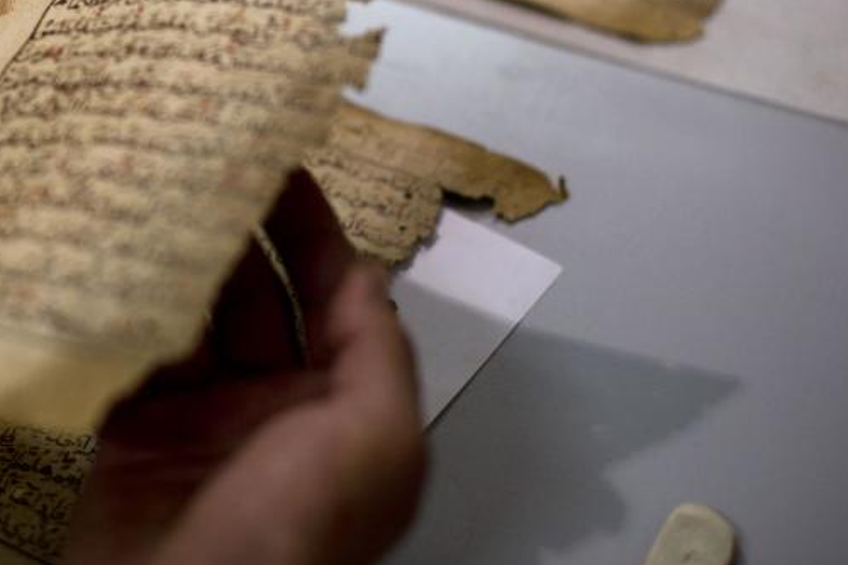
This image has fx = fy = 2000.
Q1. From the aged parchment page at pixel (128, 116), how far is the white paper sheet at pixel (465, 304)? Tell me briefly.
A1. Around 0.142 m, point to point.

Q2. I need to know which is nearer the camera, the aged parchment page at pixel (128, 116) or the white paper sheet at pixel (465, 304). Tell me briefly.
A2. Going with the aged parchment page.

